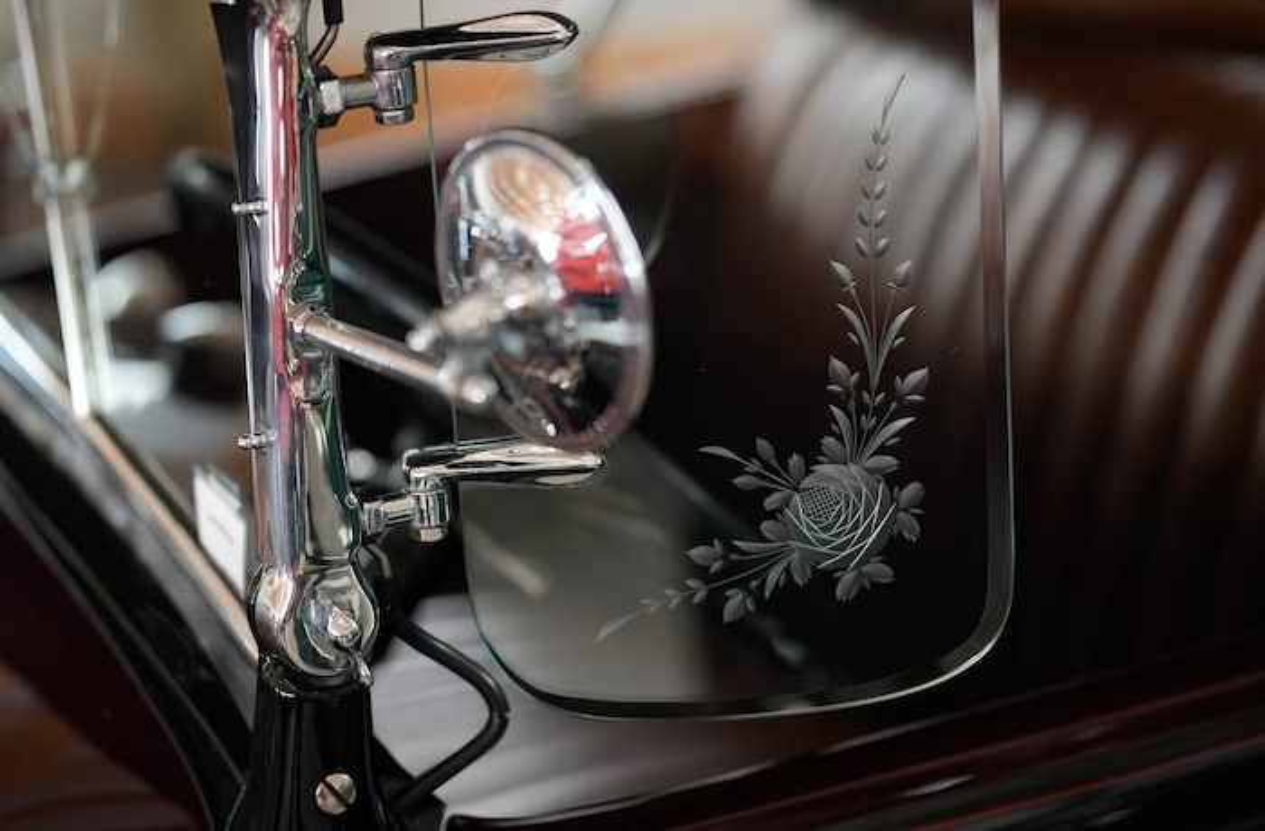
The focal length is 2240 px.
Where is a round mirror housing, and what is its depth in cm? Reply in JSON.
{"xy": [543, 289], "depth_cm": 76.8}
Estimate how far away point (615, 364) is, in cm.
76.3
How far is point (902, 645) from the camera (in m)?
1.03
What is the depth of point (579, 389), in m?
0.78
